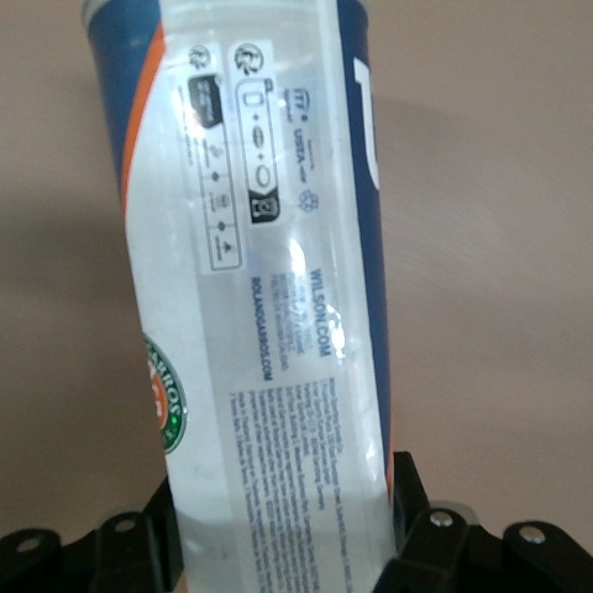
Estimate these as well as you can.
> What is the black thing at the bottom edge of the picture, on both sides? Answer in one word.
Gripper
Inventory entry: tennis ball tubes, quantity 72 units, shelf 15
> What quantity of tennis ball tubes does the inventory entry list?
The entry lists 72 units.
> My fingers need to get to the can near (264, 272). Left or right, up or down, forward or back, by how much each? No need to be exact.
Left: 3 millimeters, then up: 72 millimeters, then back: 53 millimeters.
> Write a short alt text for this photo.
A white, blue and orange tube-shaped container with printed labels stands between black gripper fingers against a brownish background.
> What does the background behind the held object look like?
It is a plain, blurry brownish surface.
